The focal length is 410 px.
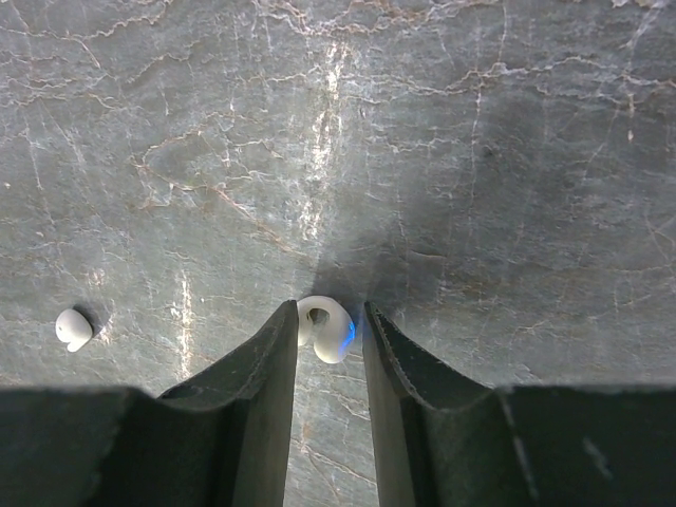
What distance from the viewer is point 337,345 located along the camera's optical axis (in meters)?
0.154

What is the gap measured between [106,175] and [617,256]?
0.611 feet

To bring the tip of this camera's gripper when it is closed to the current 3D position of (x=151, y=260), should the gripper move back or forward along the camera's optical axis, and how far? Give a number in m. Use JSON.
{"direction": "forward", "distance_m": 0.033}

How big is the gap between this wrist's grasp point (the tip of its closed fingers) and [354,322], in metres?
0.013

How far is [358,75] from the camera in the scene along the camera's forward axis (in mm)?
119

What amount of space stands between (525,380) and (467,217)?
0.063 meters

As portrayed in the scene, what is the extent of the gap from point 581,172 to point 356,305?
8.3cm

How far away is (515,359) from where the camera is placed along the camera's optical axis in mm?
139

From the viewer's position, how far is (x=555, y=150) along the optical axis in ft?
0.358

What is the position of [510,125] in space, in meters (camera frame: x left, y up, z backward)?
(-0.047, 0.035, -0.110)

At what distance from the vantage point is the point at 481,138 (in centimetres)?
11.4

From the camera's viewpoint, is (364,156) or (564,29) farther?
(364,156)

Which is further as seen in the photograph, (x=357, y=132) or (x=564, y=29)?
(x=357, y=132)

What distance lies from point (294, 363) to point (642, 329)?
105mm

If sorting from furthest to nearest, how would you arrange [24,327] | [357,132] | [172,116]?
1. [24,327]
2. [172,116]
3. [357,132]

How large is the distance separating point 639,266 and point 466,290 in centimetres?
4.8

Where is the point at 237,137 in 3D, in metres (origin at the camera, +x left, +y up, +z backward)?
(0.034, 0.040, -0.141)

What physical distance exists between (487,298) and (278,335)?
0.069 meters

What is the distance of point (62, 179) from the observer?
181 millimetres

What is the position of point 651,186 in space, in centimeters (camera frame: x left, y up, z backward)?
(-8.1, 1.7, -10.5)

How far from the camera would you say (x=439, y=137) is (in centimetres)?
11.8

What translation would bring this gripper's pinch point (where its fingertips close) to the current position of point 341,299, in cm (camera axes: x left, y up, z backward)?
(-0.4, 0.4, -0.5)

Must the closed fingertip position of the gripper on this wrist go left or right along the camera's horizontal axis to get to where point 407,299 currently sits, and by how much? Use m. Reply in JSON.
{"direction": "right", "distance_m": 0.027}

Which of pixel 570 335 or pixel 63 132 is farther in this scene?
pixel 63 132

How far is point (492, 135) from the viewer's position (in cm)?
11.3

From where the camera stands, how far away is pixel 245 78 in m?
0.131

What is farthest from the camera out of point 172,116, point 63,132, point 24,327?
point 24,327
